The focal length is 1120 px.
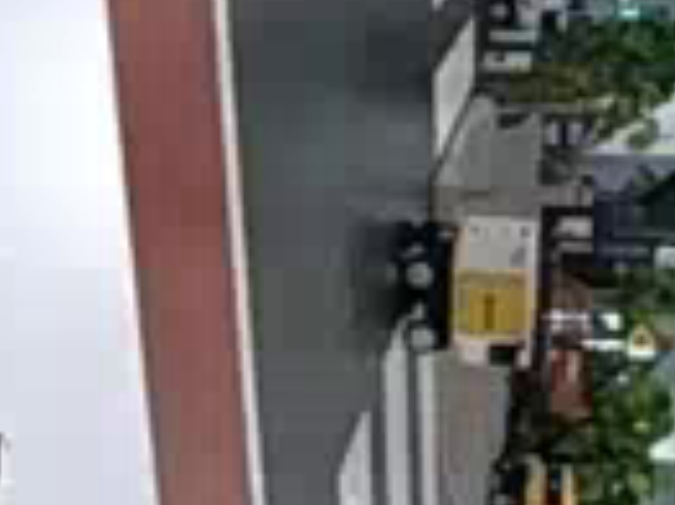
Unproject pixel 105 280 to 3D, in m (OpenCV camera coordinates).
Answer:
(-0.096, 0.011, 0.487)

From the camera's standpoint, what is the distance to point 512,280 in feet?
18.373

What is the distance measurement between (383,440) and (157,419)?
9.218 ft

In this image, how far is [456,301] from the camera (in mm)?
5747

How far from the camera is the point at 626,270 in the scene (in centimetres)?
1323.1

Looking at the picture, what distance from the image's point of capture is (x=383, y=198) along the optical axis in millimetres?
5380

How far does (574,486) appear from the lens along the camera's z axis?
406.04 inches

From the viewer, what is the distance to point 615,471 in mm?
10450

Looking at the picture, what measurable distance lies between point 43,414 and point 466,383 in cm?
774.4

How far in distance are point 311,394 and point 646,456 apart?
7.191 m

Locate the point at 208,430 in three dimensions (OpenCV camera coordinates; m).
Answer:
(-0.340, 0.477, 3.155)

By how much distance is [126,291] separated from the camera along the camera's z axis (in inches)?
19.91

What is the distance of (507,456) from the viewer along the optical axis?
34.373ft

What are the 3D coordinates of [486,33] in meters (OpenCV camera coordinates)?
(1.246, -1.816, 9.063)

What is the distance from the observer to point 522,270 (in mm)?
5600
